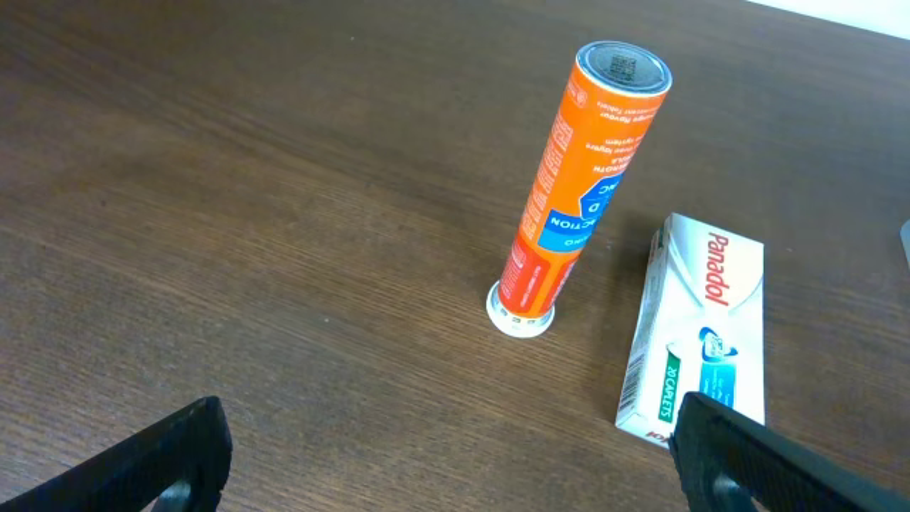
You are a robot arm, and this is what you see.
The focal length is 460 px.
Are the gripper fingertips closer than 39 centimeters to the white Panadol box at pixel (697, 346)?
=> yes
Are the gripper fingertips closer than 20 centimeters to the orange cylindrical tube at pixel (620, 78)?
=> yes
